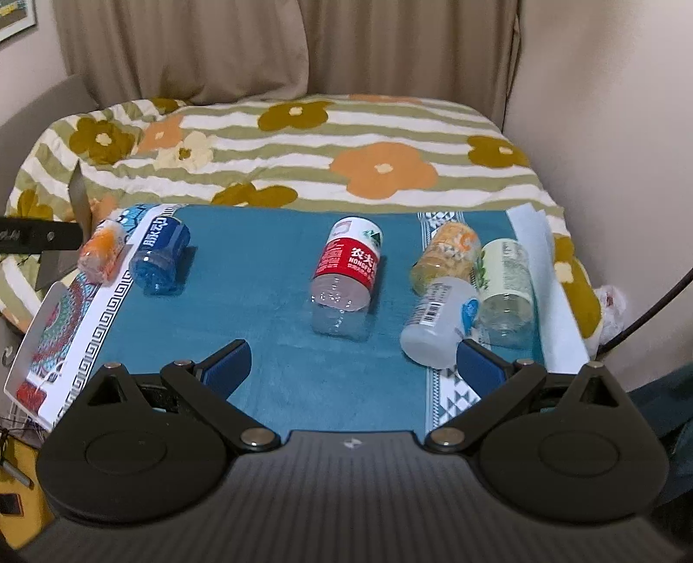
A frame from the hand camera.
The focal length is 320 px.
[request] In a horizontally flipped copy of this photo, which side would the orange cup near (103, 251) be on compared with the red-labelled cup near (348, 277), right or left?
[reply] Right.
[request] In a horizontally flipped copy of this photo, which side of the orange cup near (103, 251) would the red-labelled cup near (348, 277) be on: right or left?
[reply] Left.
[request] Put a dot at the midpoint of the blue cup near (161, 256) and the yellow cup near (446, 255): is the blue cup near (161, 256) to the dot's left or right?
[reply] Left.
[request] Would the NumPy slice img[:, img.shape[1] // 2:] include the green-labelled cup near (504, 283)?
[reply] Yes.
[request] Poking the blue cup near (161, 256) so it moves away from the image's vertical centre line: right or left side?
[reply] Right.
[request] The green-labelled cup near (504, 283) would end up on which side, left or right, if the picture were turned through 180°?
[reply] Left.
